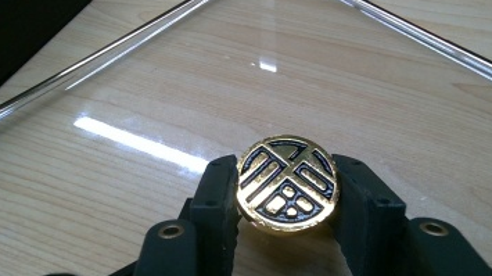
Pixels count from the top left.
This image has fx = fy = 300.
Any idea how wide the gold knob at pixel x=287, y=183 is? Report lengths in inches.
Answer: The span of the gold knob at pixel x=287, y=183 from edge to edge is 1.1in.
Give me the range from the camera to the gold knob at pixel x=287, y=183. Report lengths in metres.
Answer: The estimated depth of the gold knob at pixel x=287, y=183 from the camera is 0.086m.
